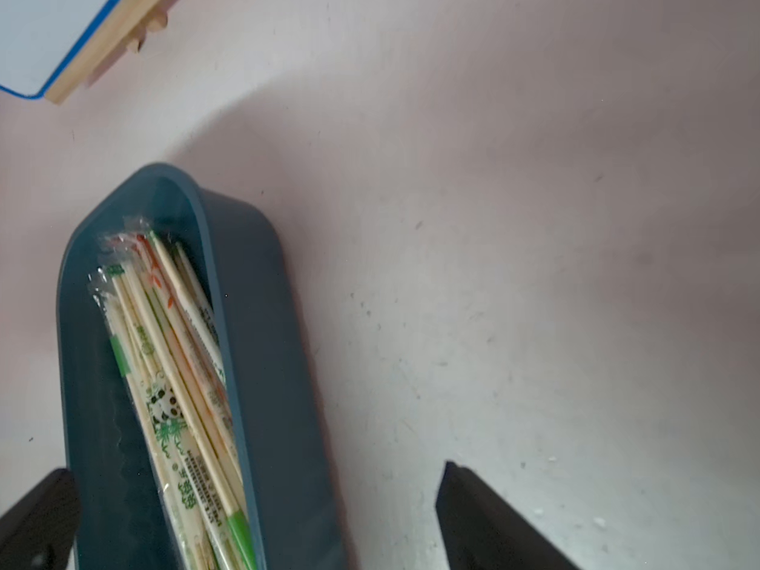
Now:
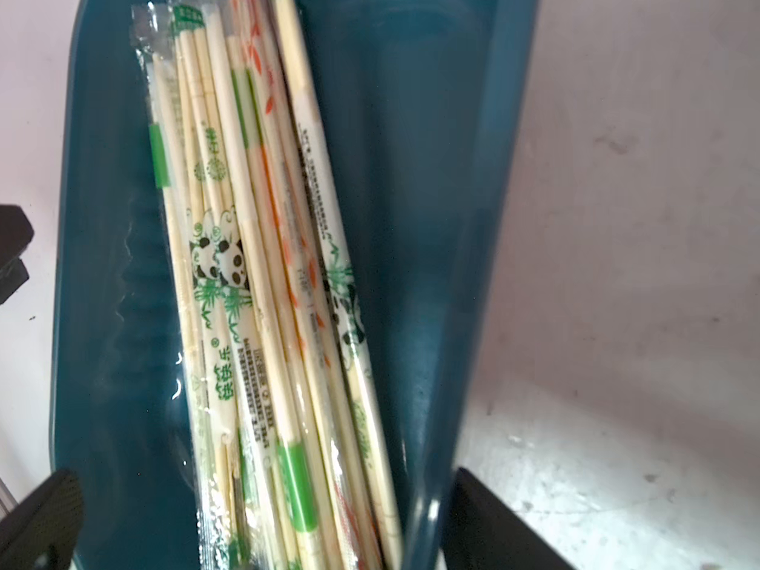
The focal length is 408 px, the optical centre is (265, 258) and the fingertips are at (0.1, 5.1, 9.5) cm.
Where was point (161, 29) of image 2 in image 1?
[108, 279]
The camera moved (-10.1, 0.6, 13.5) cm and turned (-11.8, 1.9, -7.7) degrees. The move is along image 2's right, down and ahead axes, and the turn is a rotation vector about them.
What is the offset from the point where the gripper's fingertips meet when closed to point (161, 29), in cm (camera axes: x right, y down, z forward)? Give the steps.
Same point in image 1: (108, 279)
Lens distortion: small, but non-square pixels can throw off triangulation
Depth by eye ≈ 17.2 cm
Right of the camera ≈ -4.4 cm
Down from the camera ≈ -9.0 cm
Offset = (right, down, depth) − fingertips = (-4.4, -9.0, 17.2) − (0.1, 5.1, 9.5) = (-4.5, -14.1, 7.7) cm
Would closing now pinch that exact spot? no
